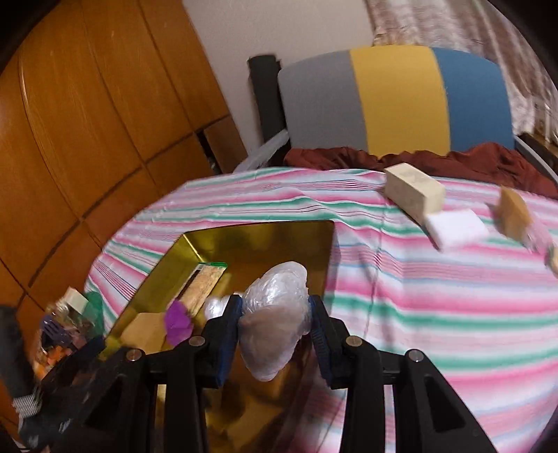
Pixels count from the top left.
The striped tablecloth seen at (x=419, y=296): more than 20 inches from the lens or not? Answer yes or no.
no
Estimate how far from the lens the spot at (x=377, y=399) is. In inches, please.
approximately 1.8 inches
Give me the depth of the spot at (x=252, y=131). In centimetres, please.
approximately 134.3 centimetres
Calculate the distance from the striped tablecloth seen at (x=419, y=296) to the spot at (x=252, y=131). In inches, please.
approximately 57.3 inches
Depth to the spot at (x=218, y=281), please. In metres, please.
approximately 0.315 metres
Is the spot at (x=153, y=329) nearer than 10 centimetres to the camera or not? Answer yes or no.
no
